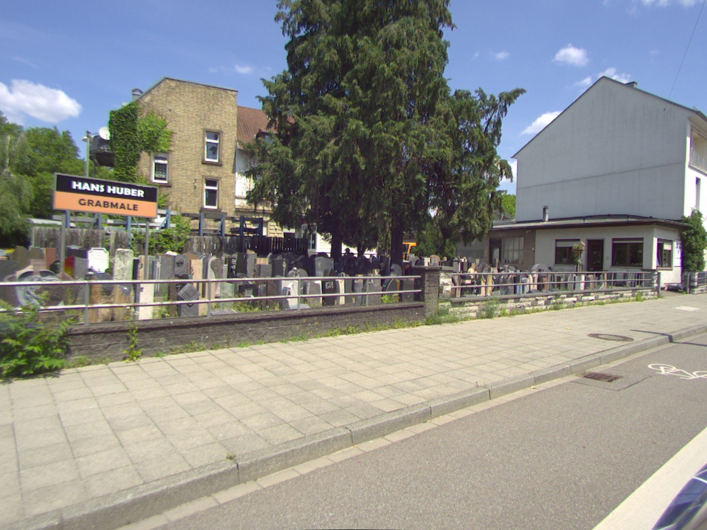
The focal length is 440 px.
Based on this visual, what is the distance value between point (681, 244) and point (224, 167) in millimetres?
28378

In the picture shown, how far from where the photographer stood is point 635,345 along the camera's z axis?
7644 millimetres

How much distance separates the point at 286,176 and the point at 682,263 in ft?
75.9

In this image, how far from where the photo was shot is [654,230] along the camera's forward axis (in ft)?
74.5

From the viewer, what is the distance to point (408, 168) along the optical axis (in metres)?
13.2

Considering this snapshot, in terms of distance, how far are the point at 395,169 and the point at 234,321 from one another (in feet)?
27.6

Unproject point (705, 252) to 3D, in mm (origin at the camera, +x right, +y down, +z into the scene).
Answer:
(21181, -700, 26355)

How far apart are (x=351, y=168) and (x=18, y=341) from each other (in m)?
12.7

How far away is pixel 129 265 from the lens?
601 inches

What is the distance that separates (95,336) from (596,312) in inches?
457

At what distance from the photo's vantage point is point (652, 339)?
8.23 m

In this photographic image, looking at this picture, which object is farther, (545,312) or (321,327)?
(545,312)

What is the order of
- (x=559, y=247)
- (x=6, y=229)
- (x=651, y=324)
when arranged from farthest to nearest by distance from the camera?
(x=6, y=229)
(x=559, y=247)
(x=651, y=324)

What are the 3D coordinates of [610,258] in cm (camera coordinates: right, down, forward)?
(1442, -37, 2462)

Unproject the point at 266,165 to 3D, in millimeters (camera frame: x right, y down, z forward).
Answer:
(-3500, -3864, 17636)

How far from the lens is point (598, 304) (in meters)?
13.4

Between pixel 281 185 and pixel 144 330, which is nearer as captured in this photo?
pixel 144 330

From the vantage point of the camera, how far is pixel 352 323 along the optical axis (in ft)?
25.0

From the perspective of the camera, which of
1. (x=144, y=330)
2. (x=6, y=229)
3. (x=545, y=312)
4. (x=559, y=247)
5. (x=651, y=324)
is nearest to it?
(x=144, y=330)

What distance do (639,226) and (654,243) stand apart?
3.82ft

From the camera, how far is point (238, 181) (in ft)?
99.3

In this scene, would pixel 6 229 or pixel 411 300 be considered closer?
pixel 411 300

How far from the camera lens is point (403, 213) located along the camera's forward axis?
14237 mm
